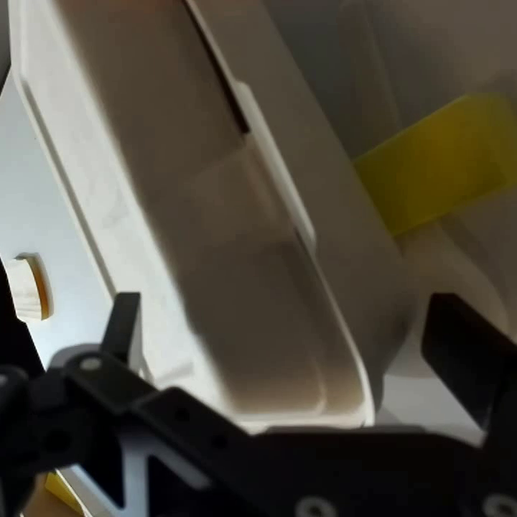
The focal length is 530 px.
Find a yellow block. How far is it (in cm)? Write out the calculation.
Location: (463, 155)
Edges: (424, 118), (466, 203)
Size in pixels = √((466 - 424)² + (203 - 118)²) = 95 px
Actual size ≈ 3.0 cm
Distance = focal length · actual size / size in pixels = 530 · 3.0 / 95 = 16.7 cm
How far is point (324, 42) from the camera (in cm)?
22.1
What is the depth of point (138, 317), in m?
0.142
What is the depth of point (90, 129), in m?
0.189
